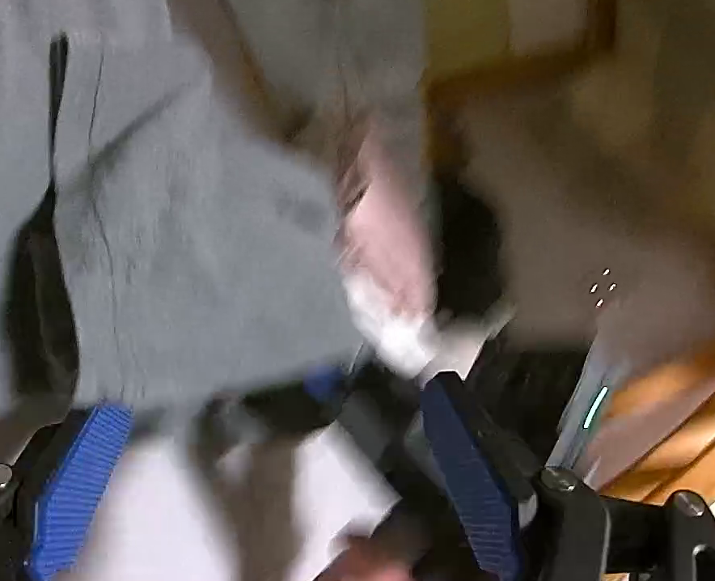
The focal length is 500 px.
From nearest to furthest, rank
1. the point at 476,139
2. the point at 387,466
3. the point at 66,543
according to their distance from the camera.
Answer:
the point at 66,543
the point at 387,466
the point at 476,139

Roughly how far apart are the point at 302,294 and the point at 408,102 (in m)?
0.74

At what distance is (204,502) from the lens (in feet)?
0.68

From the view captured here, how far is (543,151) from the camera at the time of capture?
1.27 metres

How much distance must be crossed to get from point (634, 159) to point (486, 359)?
118.9 cm

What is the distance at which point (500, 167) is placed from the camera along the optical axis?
4.363 ft

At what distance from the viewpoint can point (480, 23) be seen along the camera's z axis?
1.26 meters

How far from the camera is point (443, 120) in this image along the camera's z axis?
1439mm

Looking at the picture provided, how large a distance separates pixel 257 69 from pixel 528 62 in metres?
1.21

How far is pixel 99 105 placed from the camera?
128 mm

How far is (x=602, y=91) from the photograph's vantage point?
49.54 inches

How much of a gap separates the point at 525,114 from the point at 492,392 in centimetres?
129.5

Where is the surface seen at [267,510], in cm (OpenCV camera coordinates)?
(-4.8, 12.9, 26.8)

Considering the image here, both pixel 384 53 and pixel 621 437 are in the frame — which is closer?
pixel 384 53

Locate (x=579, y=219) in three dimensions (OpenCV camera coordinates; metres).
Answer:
(0.590, -0.171, 1.210)

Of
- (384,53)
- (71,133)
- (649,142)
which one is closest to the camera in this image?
(71,133)

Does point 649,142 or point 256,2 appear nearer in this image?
point 256,2

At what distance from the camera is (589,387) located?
202mm

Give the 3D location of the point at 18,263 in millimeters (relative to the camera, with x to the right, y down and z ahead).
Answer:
(-95, -6, 117)

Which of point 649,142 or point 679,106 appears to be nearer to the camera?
point 679,106

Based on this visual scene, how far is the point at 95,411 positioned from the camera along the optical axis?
0.10 metres

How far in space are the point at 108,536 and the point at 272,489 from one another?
0.15 m

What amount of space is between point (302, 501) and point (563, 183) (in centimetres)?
115.3
